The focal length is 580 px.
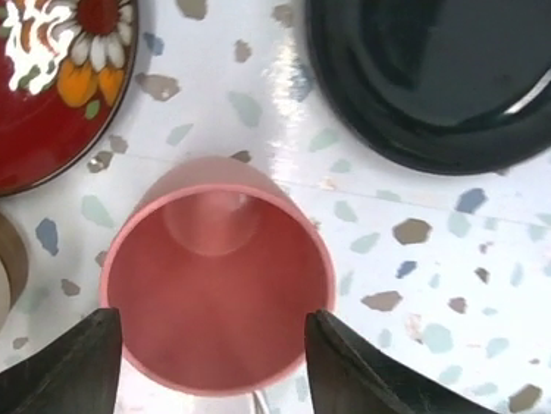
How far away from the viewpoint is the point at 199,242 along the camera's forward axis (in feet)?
0.948

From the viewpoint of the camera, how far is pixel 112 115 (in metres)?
0.254

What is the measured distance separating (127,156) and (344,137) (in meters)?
0.106

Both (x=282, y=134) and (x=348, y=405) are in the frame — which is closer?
(x=348, y=405)

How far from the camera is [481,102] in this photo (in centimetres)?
28.7

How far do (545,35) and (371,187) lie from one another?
10.3 centimetres

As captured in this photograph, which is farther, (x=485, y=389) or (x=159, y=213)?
(x=485, y=389)

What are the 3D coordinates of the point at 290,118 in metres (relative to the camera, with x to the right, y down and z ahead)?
(0.006, -0.042, 0.284)

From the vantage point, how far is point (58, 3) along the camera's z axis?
0.250 metres

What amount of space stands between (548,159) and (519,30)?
0.067 m

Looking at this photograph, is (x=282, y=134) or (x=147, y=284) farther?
(x=282, y=134)

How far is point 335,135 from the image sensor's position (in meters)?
0.289

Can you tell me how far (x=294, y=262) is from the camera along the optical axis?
231 millimetres

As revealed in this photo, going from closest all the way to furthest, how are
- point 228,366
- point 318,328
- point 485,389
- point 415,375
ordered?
point 415,375 < point 318,328 < point 228,366 < point 485,389

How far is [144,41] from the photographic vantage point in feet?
0.875

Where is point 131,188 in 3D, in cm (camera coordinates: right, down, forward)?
(-7.2, -0.9, 28.4)

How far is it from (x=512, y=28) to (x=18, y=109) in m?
0.229

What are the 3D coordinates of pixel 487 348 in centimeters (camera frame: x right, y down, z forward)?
(11.8, 8.0, 33.2)

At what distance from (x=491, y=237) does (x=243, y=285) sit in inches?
5.49

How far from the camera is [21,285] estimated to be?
0.898ft

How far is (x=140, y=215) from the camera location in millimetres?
171

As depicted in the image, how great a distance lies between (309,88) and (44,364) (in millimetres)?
209

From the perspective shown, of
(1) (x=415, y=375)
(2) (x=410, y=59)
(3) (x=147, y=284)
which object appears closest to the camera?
(1) (x=415, y=375)
